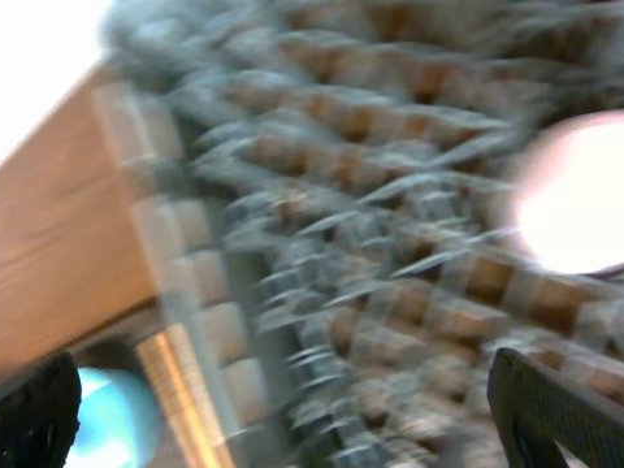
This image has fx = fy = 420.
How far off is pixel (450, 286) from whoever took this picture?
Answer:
281 mm
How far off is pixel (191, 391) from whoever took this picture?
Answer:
368 mm
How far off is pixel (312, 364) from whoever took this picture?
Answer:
310 mm
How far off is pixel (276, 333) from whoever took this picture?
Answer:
318 mm
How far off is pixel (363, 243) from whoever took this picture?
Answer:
301 mm
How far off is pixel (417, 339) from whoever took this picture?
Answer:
290 mm
